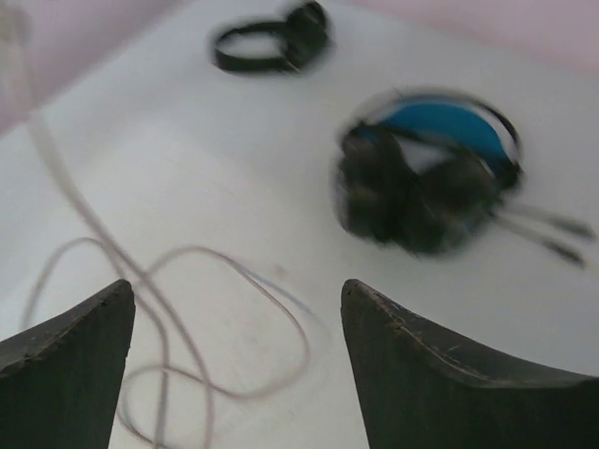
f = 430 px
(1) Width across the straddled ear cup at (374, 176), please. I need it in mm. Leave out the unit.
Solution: 67
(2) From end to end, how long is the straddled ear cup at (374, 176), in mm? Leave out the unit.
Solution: 99
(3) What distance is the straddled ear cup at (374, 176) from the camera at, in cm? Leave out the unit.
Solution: 37.3
